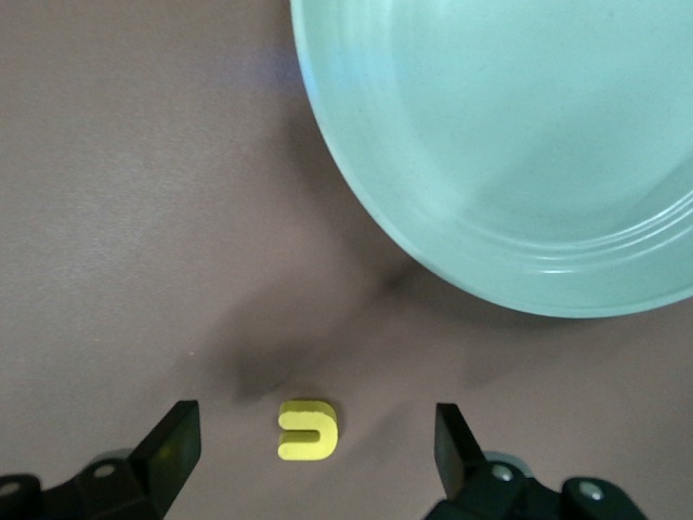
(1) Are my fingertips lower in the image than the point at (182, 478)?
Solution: No.
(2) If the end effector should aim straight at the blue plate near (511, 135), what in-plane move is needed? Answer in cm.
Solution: Right by 6.9 cm; up by 10.6 cm.
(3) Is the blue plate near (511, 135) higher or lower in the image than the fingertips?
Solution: Higher.
